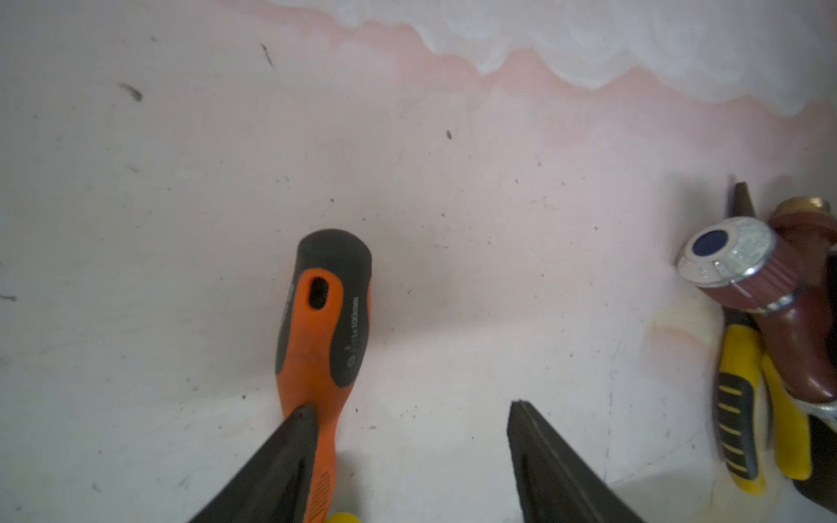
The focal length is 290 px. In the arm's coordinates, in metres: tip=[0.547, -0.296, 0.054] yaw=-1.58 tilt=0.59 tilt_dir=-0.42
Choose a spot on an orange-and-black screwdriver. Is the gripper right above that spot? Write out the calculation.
Orange-and-black screwdriver: at (323, 325)
Going straight down, the gripper lands at: (395, 387)
Error right in the image ≈ -0.028 m
Error up in the image ≈ 0.031 m
Image right, in the arm's axes = (cos(yaw), sin(yaw)) = (cos(-1.58), sin(-1.58)) = (-0.009, -1.000)
Image up, in the arm's axes = (-sin(yaw), cos(yaw)) = (1.000, -0.009)
Move = error right × image right + error up × image up = -0.028 × (-0.009, -1.000) + 0.031 × (1.000, -0.009) = (0.031, 0.028) m
Target = tip + move = (0.547, -0.296) + (0.031, 0.028) = (0.578, -0.268) m
Length of the move = √(0.031² + 0.028²) = 0.042 m
Lined up (within 0.02 m)? 0.042 ≥ 0.02, so no
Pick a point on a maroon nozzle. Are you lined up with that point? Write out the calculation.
Maroon nozzle: at (746, 266)
Going straight down, the gripper lands at: (395, 387)
Error right in the image ≈ 0.154 m
Error up in the image ≈ 0.047 m
Image right, in the arm's axes = (cos(yaw), sin(yaw)) = (cos(-1.58), sin(-1.58)) = (-0.009, -1.000)
Image up, in the arm's axes = (-sin(yaw), cos(yaw)) = (1.000, -0.009)
Move = error right × image right + error up × image up = 0.154 × (-0.009, -1.000) + 0.047 × (1.000, -0.009) = (0.046, -0.154) m
Target = tip + move = (0.547, -0.296) + (0.046, -0.154) = (0.593, -0.450) m
Length of the move = √(0.046² + (-0.154)²) = 0.161 m
Lined up (within 0.02 m)? 0.161 ≥ 0.02, so no
